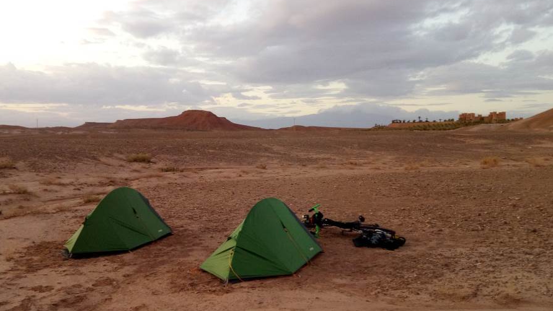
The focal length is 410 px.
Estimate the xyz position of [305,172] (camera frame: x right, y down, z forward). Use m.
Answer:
(1.65, 0.98, 23.57)

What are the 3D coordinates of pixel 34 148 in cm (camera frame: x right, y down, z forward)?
(-1541, -41, 2671)

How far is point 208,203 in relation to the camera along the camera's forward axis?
14092mm

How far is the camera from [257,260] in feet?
23.7

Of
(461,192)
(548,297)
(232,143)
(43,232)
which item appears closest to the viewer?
(548,297)

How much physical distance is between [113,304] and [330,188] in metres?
11.2

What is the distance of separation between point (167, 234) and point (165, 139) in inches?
1314

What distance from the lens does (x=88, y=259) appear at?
8.65m

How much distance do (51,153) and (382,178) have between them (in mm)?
19572

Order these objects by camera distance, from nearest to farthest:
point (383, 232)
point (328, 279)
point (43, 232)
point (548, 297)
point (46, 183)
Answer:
point (548, 297), point (328, 279), point (383, 232), point (43, 232), point (46, 183)

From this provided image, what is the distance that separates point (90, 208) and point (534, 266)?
41.3ft

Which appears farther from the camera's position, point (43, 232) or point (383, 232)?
point (43, 232)

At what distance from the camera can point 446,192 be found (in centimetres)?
1429

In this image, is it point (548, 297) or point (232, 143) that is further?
point (232, 143)

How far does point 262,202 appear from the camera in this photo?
782 cm

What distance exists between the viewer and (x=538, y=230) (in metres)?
9.12

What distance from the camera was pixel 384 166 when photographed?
84.6ft

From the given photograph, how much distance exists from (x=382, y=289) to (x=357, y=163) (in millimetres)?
21647

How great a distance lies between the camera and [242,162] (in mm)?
29344

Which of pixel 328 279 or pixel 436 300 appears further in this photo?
pixel 328 279

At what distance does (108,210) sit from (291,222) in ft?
13.4

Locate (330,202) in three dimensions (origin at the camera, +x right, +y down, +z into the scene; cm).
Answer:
(182, 159, 1381)

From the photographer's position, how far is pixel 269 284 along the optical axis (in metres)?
6.86
